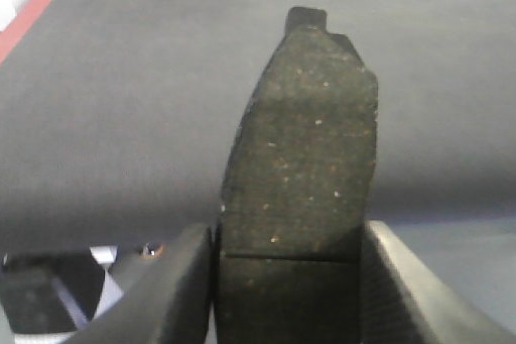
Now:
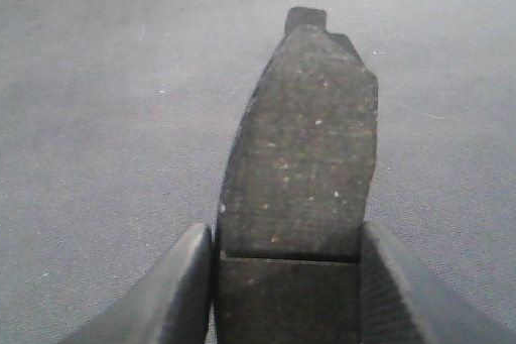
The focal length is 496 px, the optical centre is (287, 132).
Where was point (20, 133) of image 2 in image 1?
[172, 11]
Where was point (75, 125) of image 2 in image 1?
[207, 9]
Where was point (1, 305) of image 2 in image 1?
[169, 86]
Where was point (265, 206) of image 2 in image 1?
moved
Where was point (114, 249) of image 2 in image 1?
[235, 69]
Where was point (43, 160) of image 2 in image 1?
[188, 25]
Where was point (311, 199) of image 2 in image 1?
moved
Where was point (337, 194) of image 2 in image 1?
moved
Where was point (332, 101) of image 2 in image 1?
moved
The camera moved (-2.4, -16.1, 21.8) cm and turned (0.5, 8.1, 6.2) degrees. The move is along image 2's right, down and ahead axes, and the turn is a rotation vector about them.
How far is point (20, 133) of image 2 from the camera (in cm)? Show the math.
In image 1: (172, 11)
Lens distortion: small
Corrected for the turn = (172, 11) rotated by (-0.5, -8.1, -6.2) degrees = (83, 28)
Shift in y = 28 - 133 = -105 px
Pixels from centre = 28 - 132 = -104 px
Depth = (focal length · move down - pixels from centre · move ahead) / shift = (496 · (-16.1) - (-104) · 21.8) / (-105) = (-7985.6 - (-2267.2)) / (-105) = -5718.4 / (-105) = 54.5 cm
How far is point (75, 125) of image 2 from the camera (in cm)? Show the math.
In image 1: (207, 9)
Lens distortion: small
Corrected for the turn = (207, 9) rotated by (-0.5, -8.1, -6.2) degrees = (120, 23)
Shift in y = 23 - 125 = -102 px
Pixels from centre = 23 - 132 = -109 px
Depth = (focal length · move down - pixels from centre · move ahead) / shift = (496 · (-16.1) - (-109) · 21.8) / (-102) = (-7985.6 - (-2376.2)) / (-102) = -5609.4 / (-102) = 55.0 cm
